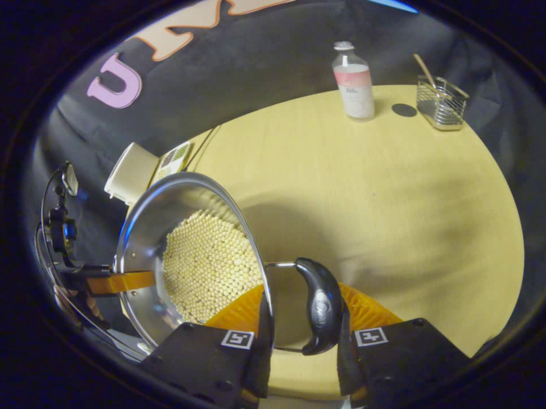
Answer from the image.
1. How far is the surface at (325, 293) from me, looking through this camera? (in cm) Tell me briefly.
From where the picture was taken, the surface at (325, 293) is about 9.5 centimeters away.
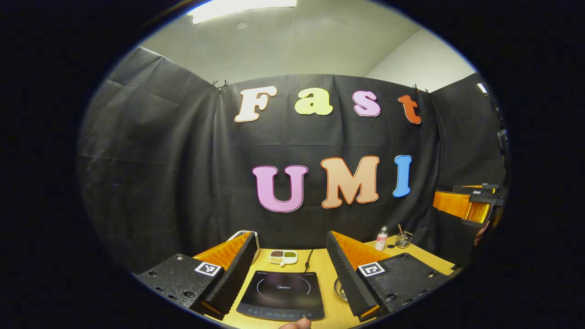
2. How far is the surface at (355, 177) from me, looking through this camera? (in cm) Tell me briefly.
From where the picture was taken, the surface at (355, 177) is about 76.9 centimeters away.
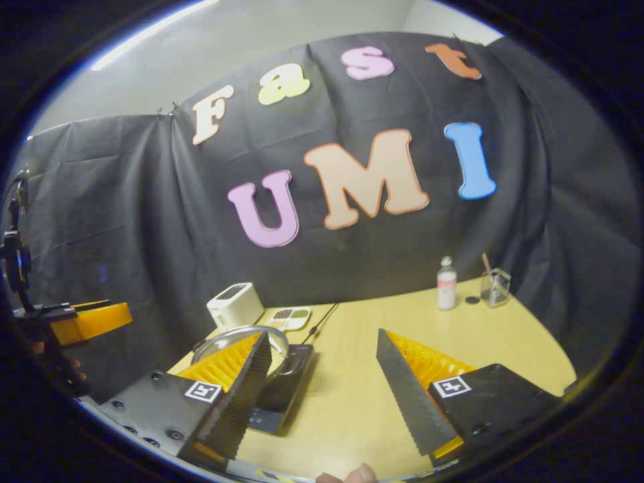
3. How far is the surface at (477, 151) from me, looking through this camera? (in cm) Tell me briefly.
From where the picture was taken, the surface at (477, 151) is about 54.3 centimeters away.
